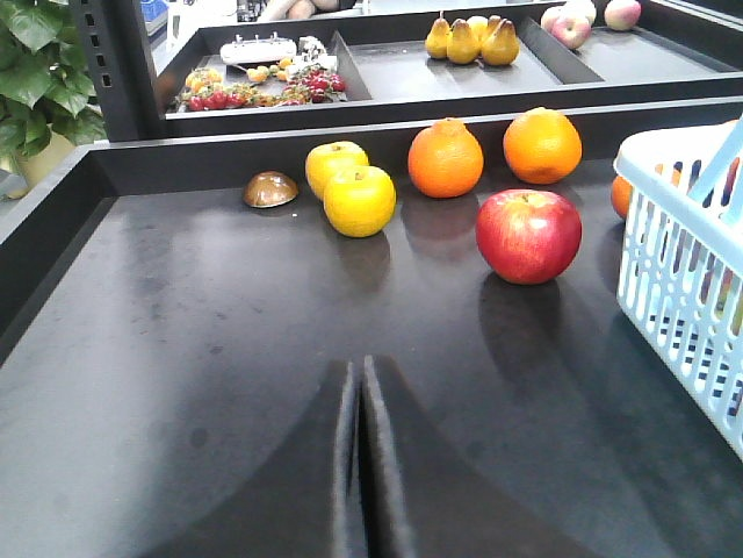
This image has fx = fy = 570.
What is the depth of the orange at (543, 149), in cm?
72.2
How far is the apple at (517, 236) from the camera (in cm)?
51.0
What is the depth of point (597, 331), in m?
0.497
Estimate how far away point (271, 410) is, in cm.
43.8
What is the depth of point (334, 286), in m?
0.577
